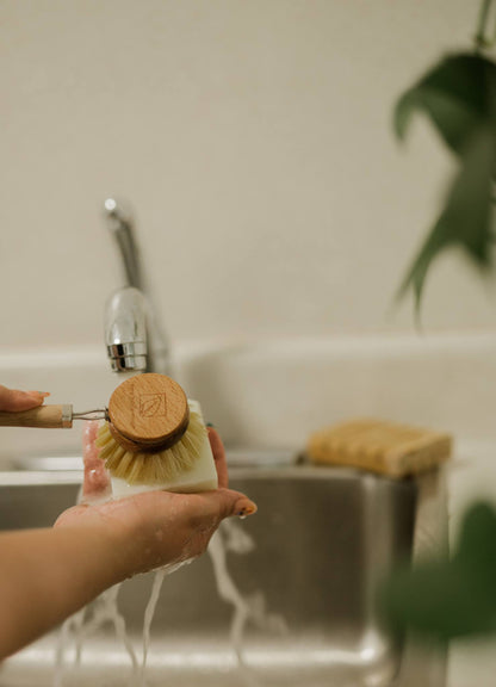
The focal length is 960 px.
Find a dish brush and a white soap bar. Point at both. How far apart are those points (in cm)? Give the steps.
Dish brush: at (155, 439), depth ≈ 61.3 cm
White soap bar: at (183, 480), depth ≈ 64.5 cm
Offset across the image ≈ 3.4 cm
Depth offset = 64.5 − 61.3 = 3.2 cm
Total distance = √(offset across the image² + depth offset²) = √(3.4² + 3.2²) = 4.7 cm
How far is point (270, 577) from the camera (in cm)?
91.6
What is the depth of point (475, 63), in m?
0.358
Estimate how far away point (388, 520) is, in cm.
92.3
